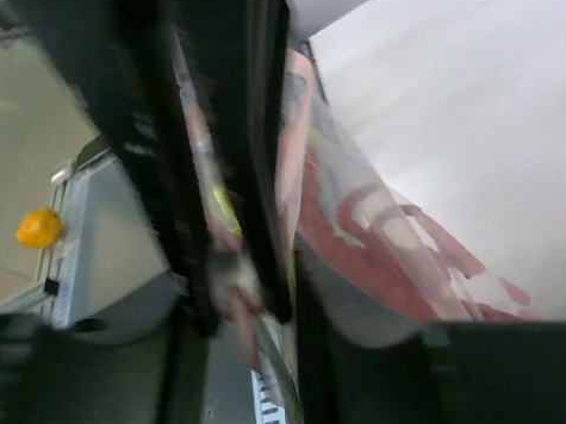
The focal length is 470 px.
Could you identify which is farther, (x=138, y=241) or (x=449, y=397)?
(x=138, y=241)

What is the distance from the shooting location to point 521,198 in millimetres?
413

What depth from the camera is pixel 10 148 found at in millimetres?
927

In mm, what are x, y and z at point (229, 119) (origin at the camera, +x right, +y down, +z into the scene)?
(-10, -17, 83)

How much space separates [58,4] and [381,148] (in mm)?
472

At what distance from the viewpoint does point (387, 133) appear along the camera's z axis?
0.520 m

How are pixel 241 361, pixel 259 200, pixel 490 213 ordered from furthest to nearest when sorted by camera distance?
pixel 241 361
pixel 490 213
pixel 259 200

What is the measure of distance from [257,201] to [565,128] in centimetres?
41.5

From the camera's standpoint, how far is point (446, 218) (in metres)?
0.443

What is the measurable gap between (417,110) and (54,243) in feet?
2.152

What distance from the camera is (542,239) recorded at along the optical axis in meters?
0.390

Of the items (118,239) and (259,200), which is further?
(118,239)

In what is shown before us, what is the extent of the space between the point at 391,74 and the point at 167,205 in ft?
1.680

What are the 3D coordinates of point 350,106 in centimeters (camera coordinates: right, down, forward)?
(8.2, -12.8, 56.8)

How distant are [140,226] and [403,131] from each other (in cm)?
41.6

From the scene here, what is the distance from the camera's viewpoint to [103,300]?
678mm

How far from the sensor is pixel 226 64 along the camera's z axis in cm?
7.7

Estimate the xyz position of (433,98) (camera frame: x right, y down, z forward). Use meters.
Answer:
(0.161, -0.122, 0.506)

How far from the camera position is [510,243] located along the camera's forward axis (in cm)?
40.3

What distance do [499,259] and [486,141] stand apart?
118mm

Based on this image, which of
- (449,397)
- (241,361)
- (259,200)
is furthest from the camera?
(241,361)

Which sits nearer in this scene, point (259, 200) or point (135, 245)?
point (259, 200)

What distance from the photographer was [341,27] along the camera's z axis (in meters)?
0.636
